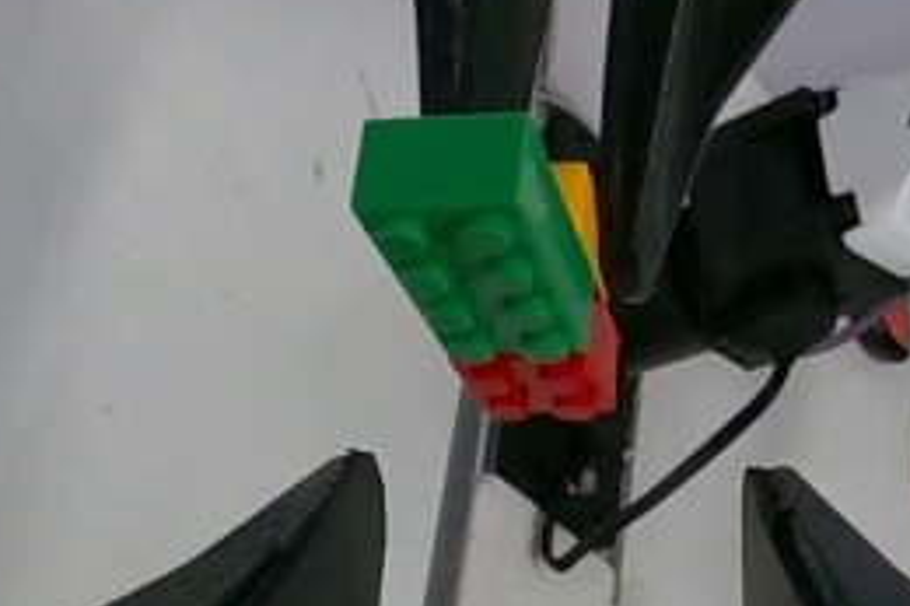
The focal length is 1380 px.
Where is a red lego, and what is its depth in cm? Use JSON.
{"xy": [519, 387], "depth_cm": 15.1}
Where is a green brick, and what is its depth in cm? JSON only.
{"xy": [456, 201], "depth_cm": 11.9}
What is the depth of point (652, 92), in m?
0.15
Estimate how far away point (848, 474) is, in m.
0.84
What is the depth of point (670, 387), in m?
0.68
